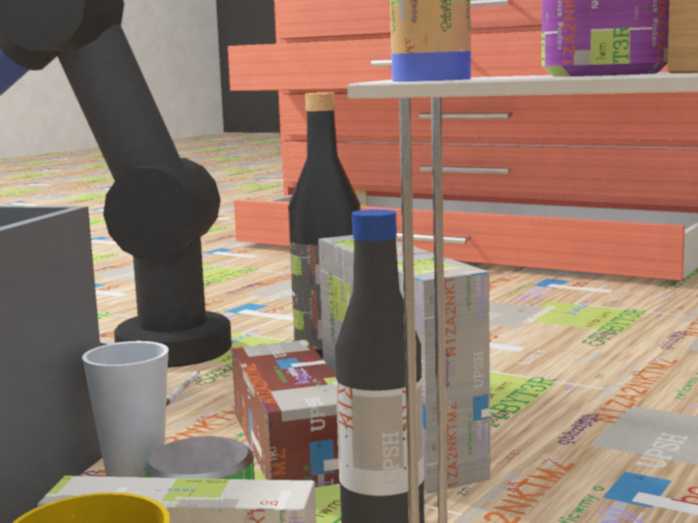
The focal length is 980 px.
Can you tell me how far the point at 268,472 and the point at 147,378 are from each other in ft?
0.398

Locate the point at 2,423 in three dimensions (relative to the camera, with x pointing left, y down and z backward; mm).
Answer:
(253, 118, -717)

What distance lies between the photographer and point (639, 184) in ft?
5.134

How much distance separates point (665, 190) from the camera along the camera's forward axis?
1545 millimetres

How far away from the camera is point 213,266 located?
5.465 feet

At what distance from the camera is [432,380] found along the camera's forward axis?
2.450ft

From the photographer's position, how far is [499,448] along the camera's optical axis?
84.7 cm

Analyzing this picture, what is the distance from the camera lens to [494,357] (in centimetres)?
110.4

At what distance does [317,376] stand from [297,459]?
0.092 meters

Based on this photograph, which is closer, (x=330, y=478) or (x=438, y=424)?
(x=438, y=424)

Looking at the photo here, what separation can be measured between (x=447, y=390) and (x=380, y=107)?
3.641ft

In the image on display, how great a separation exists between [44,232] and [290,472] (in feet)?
0.881

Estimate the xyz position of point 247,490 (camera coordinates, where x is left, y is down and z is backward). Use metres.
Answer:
(0.072, 0.162, -0.693)

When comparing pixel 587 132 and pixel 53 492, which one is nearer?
pixel 53 492

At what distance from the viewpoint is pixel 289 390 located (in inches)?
31.78

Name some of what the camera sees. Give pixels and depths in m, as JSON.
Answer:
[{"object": "cup", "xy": [128, 403], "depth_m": 0.781}, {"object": "box", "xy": [288, 410], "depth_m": 0.763}, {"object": "bottle", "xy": [375, 382], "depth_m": 0.655}, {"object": "pencil", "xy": [181, 387], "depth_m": 1.019}]

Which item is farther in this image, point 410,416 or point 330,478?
point 330,478

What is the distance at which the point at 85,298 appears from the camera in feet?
2.697
